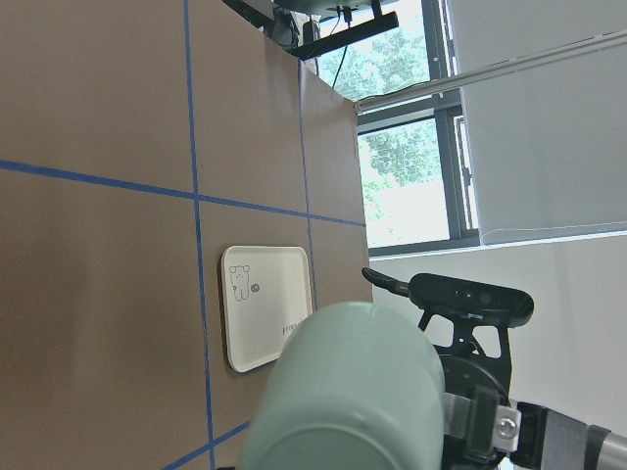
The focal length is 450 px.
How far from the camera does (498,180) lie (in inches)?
88.86

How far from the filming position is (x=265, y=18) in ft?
3.676

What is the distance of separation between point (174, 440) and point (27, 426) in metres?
0.225

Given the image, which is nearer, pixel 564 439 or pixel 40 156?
pixel 564 439

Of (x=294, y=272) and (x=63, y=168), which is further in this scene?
(x=294, y=272)

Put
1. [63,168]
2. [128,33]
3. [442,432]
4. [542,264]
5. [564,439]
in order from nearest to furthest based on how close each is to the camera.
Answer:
1. [442,432]
2. [564,439]
3. [63,168]
4. [128,33]
5. [542,264]

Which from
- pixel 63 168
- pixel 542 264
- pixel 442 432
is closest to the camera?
pixel 442 432

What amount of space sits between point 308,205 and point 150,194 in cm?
49.7

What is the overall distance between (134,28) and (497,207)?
1.988 m

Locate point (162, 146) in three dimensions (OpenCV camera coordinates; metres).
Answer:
(-0.231, -0.139, 0.696)

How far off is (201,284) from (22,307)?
11.25 inches

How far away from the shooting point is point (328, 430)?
6.94 inches

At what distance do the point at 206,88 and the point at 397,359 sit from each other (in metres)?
0.706

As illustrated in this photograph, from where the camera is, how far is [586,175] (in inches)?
81.42

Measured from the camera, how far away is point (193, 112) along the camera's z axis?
769 mm

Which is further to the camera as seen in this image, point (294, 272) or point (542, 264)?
point (542, 264)

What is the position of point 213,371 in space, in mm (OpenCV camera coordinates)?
(-164, 220, 741)

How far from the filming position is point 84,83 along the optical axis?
0.585m

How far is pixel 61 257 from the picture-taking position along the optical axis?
1.742ft

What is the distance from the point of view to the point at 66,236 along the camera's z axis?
540 millimetres

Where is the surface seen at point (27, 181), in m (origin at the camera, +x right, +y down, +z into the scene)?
(-0.318, -0.062, 0.506)

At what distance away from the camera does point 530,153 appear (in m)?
2.180

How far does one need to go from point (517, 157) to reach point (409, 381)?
7.401 feet
